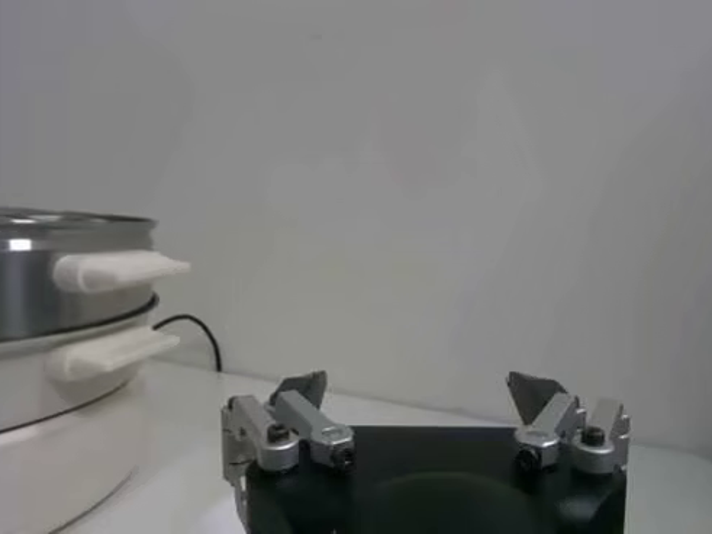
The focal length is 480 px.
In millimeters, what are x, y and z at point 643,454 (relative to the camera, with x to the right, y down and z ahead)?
(311, 204, 485)

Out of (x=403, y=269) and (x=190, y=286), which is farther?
(x=190, y=286)

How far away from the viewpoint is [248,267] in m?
0.673

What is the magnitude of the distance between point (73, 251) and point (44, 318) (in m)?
0.045

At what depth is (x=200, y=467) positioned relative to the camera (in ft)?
1.457

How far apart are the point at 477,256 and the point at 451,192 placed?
8.2cm

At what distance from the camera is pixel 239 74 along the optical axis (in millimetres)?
659

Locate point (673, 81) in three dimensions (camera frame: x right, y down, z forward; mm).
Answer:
(327, -191, 460)

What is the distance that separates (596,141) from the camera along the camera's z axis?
0.492m

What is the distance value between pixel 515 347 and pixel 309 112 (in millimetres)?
394

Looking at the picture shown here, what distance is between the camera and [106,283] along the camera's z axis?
31.5cm

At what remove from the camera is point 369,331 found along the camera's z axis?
2.009 ft

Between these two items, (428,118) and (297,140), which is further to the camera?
(297,140)

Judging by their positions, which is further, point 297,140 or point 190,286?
point 190,286

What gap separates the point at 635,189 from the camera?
48.2 cm

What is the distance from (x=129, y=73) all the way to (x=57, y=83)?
5.42 inches

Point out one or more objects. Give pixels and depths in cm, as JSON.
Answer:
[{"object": "steamer", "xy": [28, 274], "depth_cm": 30.7}]

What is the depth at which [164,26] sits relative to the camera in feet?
2.285
